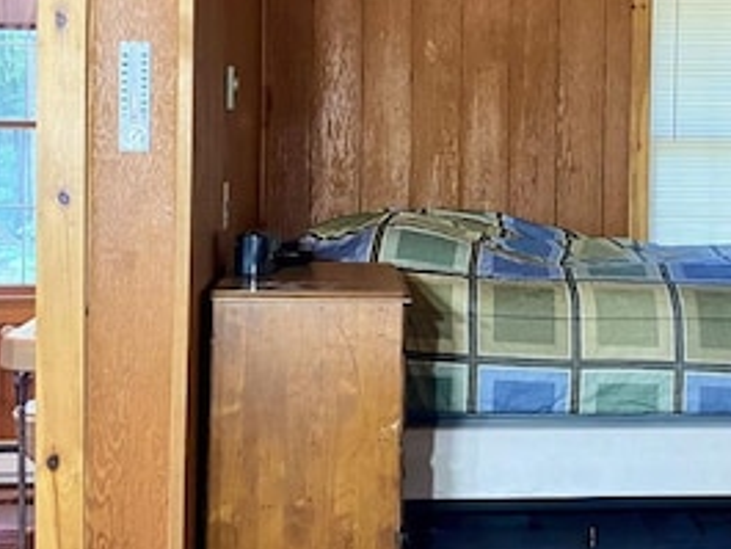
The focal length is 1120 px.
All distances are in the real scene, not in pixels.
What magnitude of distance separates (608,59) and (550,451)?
5.90 ft

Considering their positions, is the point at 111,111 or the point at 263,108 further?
the point at 263,108

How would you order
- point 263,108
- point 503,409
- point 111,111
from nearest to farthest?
point 111,111, point 503,409, point 263,108

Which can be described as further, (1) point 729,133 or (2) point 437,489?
(1) point 729,133

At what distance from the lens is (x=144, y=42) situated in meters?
2.17

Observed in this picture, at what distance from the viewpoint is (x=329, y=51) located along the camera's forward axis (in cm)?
436

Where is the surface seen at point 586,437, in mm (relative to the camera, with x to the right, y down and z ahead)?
(641, 469, 3248)

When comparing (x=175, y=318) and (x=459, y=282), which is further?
(x=459, y=282)

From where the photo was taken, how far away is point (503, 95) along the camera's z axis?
4385 mm

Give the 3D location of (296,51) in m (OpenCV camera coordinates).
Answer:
(-0.26, -0.87, 4.35)

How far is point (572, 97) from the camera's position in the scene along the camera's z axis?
14.3ft

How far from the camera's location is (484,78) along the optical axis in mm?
4377

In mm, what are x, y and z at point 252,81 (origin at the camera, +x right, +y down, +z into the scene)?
(-380, -665, 3886)

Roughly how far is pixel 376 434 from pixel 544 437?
104cm

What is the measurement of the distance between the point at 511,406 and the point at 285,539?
1.01m

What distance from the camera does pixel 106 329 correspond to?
87.9 inches

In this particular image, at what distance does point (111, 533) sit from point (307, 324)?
536mm

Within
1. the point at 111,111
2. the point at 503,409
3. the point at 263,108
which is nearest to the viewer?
the point at 111,111

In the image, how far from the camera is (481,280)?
331 centimetres

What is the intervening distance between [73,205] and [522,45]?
257 centimetres

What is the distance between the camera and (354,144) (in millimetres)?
4401

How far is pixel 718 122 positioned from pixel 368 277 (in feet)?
7.59

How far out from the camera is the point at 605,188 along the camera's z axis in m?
4.41
